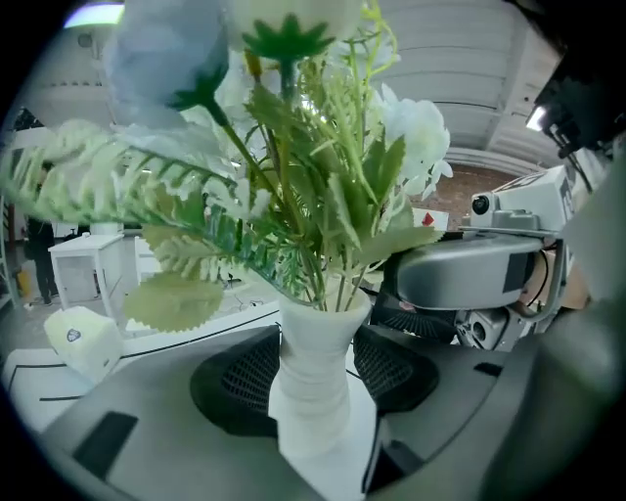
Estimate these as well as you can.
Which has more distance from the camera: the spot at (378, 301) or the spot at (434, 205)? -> the spot at (434, 205)
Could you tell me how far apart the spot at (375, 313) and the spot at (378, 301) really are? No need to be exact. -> around 3 in
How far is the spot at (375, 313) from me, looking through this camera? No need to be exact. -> around 31 in
